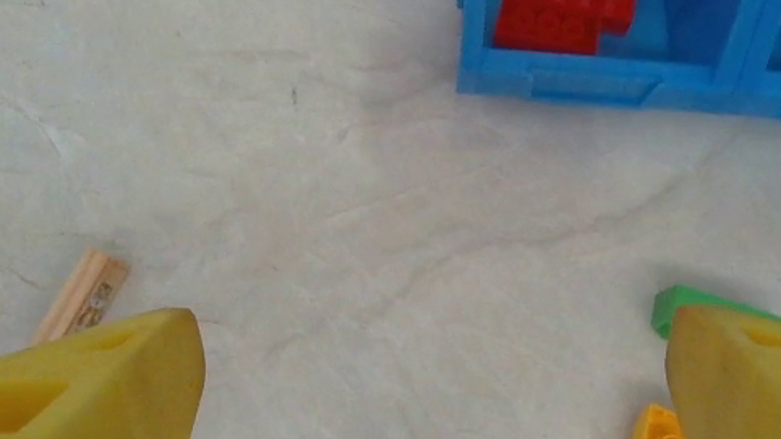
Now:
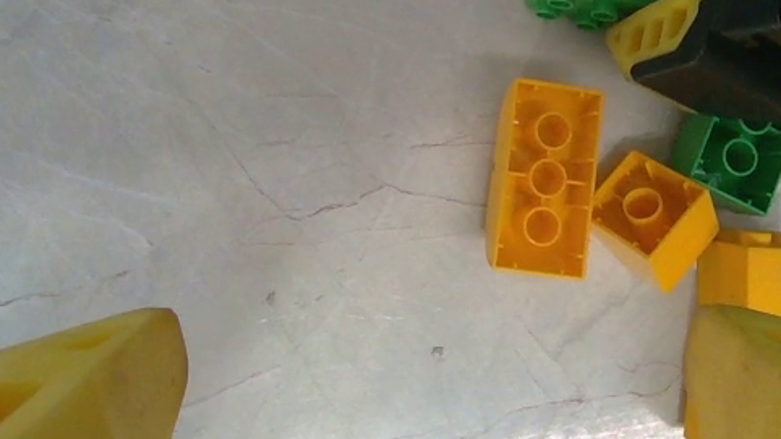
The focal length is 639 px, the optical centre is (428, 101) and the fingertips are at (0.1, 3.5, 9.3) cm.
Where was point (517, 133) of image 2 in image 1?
out of view
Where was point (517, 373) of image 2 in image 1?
out of view
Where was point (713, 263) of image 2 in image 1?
out of view
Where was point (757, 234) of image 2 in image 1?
out of view
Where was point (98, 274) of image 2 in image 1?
out of view
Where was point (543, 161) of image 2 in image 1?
out of view
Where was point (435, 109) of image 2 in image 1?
[579, 418]
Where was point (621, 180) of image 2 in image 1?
out of view
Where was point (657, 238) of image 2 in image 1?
out of view
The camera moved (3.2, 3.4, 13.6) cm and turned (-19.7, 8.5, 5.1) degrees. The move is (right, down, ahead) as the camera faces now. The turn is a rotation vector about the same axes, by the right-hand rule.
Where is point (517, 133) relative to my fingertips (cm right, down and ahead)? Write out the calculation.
In image 1: out of view, so can't triangulate
Estimated depth ≈ 21.6 cm
Right of the camera = (x − centre x) × depth ÷ focal length = (517 − 428) × 21.6 ÷ 639 = 3.0 cm
Down from the camera = (y − centre y) × depth ÷ focal length = (133 − 101) × 21.6 ÷ 639 = 1.1 cm
Offset = (right, down, depth) − fingertips = (3.0, 1.1, 21.6) − (0.1, 3.5, 9.3) = (2.9, -2.4, 12.3) cm
Would the fingertips close on that exact spot? no
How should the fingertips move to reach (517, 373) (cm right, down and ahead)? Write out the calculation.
In image 1: out of view, so can't triangulate
Estimated depth ≈ 22.4 cm
Right of the camera = (x − centre x) × depth ÷ focal length = (517 − 428) × 22.4 ÷ 639 = 3.1 cm
Down from the camera = (y − centre y) × depth ÷ focal length = (373 − 101) × 22.4 ÷ 639 = 9.5 cm
Offset = (right, down, depth) − fingertips = (3.1, 9.5, 22.4) − (0.1, 3.5, 9.3) = (3.0, 6.0, 13.1) cm
Would the fingertips close on that exact spot? no
